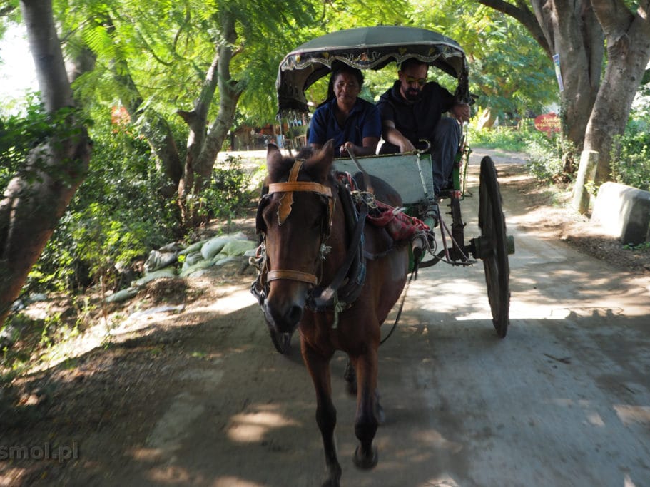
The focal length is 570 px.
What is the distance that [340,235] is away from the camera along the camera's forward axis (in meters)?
2.99

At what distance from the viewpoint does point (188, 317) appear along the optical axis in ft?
20.7

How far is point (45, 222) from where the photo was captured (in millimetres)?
4588

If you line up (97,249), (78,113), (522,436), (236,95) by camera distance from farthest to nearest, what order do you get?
1. (236,95)
2. (97,249)
3. (78,113)
4. (522,436)

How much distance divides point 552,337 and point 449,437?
202 cm

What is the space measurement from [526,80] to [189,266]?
22.7m

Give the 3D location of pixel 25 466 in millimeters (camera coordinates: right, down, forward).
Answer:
(-1768, 1318, 3413)

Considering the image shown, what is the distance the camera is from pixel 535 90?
2704cm

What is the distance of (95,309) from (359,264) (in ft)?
18.7

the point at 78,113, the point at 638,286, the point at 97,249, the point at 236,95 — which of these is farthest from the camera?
the point at 236,95

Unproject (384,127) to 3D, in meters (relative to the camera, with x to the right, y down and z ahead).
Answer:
(0.55, -1.07, 5.25)

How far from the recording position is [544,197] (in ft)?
41.5

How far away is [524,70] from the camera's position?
86.0 ft

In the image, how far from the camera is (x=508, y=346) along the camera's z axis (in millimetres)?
4879

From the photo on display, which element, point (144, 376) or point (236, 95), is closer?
point (144, 376)

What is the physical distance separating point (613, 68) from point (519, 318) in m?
6.65

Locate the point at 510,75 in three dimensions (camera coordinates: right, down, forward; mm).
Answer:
(8540, -7717, 26106)

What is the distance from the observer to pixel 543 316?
223 inches

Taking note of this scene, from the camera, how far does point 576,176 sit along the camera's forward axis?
12.8m

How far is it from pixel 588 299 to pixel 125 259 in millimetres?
6470

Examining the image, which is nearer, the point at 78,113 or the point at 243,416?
the point at 243,416

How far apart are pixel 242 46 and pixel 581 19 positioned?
24.9ft

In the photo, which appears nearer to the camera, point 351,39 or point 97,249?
point 351,39
